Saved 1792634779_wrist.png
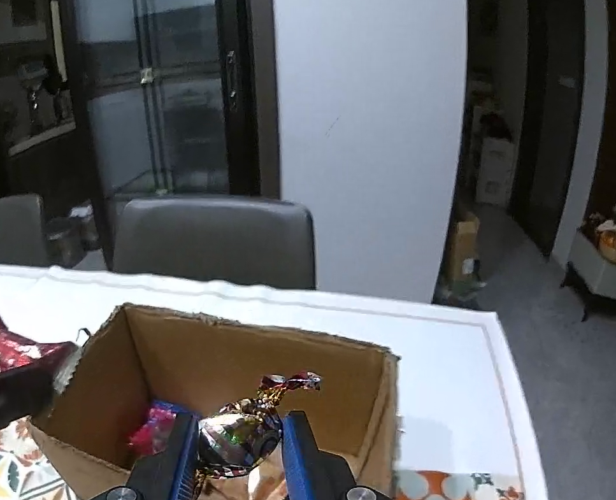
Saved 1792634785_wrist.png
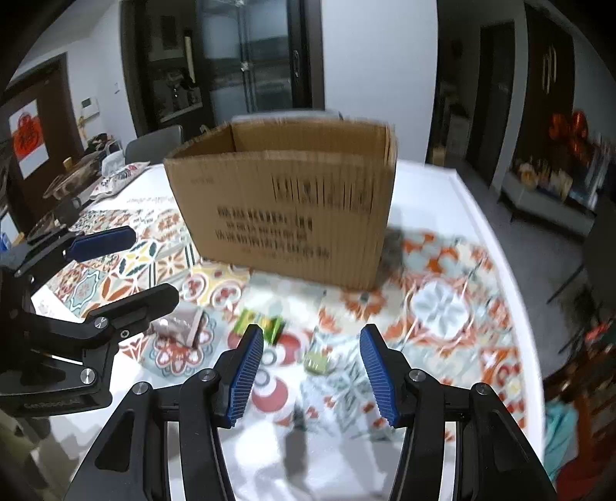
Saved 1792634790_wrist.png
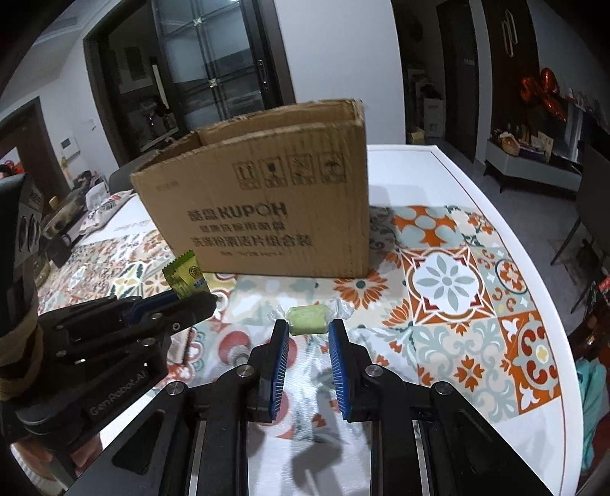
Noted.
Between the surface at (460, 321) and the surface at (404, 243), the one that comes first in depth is the surface at (460, 321).
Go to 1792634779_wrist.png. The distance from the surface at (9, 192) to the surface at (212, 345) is 2.1 m.
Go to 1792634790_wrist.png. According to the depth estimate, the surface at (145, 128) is 2.0 m from the camera.
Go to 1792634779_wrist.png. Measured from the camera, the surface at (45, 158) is 1.9 m away.
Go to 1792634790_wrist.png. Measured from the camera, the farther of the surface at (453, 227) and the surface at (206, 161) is the surface at (453, 227).
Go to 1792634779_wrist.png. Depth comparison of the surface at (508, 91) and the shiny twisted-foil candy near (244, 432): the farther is the surface at (508, 91).
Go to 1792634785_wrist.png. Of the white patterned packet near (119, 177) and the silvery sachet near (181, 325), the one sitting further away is the white patterned packet.
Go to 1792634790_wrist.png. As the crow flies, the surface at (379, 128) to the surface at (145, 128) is 2.7 m.
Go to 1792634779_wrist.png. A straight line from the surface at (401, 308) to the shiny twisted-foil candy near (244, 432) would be 0.5 m long.
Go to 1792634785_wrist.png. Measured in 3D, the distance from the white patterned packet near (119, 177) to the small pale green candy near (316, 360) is 0.8 m.
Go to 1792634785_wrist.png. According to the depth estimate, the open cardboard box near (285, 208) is 0.2 m from the camera.
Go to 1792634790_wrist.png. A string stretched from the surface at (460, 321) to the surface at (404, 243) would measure 0.1 m.
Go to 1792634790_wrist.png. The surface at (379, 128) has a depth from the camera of 1.1 m.
